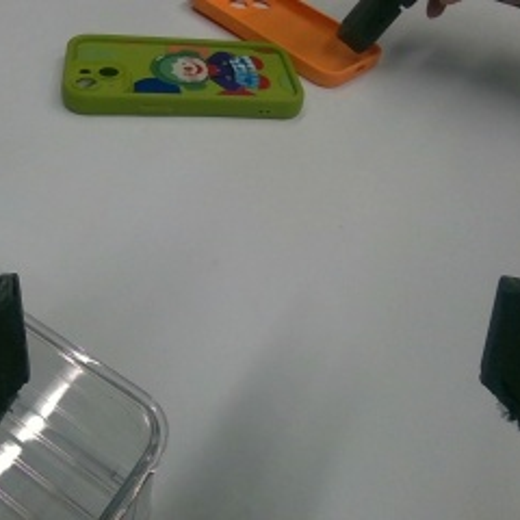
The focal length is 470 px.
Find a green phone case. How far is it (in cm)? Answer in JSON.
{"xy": [131, 74], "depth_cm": 29.3}
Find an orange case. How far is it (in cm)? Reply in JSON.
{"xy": [284, 22], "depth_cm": 38.2}
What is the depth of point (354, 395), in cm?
19.0
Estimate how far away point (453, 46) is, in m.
0.396
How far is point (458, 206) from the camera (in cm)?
27.0
